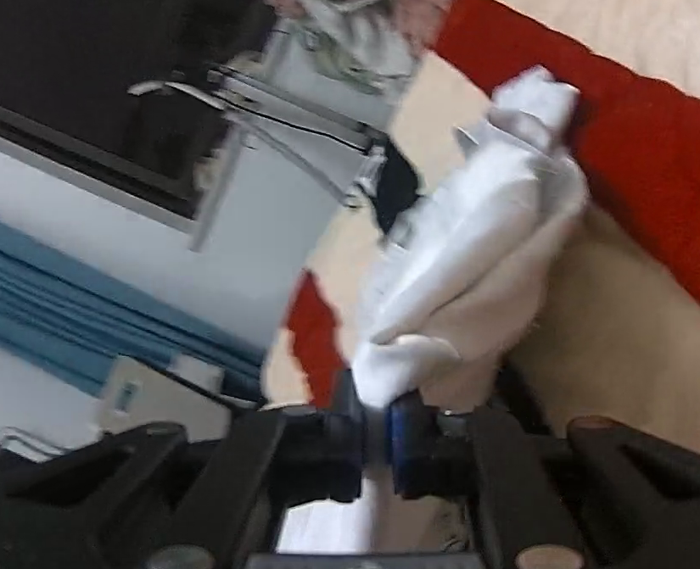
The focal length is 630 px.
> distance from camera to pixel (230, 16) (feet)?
6.2 feet
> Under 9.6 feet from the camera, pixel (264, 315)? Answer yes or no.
yes
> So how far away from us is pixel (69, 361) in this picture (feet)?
7.1 feet
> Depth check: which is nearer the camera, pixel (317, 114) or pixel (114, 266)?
pixel (317, 114)
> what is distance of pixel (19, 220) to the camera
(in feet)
6.8 feet
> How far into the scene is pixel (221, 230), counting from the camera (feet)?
6.9 feet
